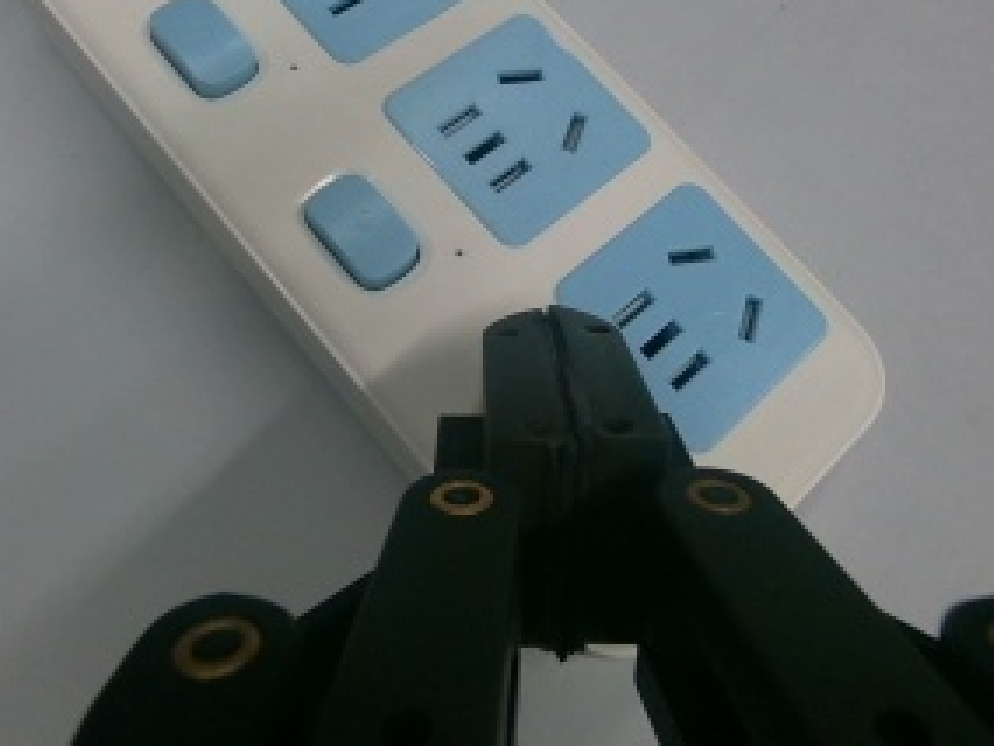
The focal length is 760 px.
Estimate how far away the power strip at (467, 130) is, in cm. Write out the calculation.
True span ≈ 7.1 cm
Edge pixels: (281, 313), (568, 31)
Span in the image = sqrt((568 - 281)^2 + (313 - 31)^2) = 402 px
Depth = focal length * true span / span in the image = 760 * 7.1 / 402 = 13.4 cm
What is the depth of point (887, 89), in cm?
18.0
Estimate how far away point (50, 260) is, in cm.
14.0
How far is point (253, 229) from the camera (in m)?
0.118
